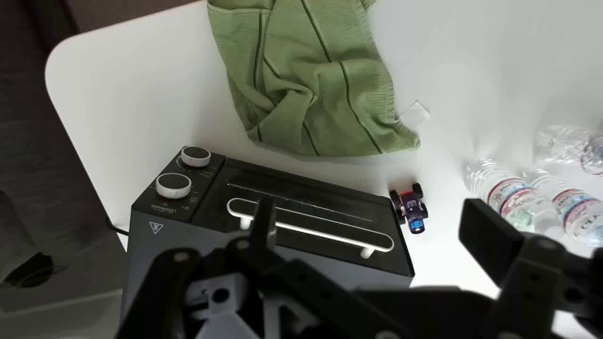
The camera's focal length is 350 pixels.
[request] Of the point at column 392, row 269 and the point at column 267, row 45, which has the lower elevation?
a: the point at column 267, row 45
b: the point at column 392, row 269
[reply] a: the point at column 267, row 45
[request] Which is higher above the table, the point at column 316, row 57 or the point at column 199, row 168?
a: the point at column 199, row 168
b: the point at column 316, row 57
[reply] a: the point at column 199, row 168
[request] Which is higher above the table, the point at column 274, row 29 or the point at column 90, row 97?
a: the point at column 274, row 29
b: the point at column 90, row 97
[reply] a: the point at column 274, row 29
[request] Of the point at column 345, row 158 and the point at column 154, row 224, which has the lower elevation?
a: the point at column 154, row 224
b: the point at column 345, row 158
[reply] b: the point at column 345, row 158
